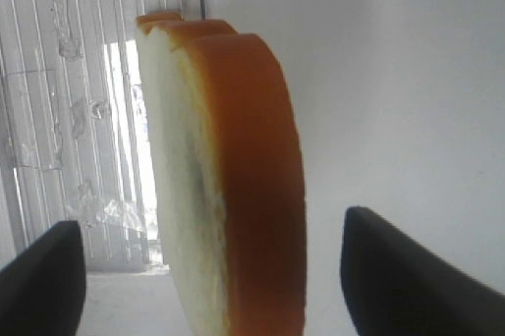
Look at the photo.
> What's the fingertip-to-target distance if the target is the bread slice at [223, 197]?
17 millimetres
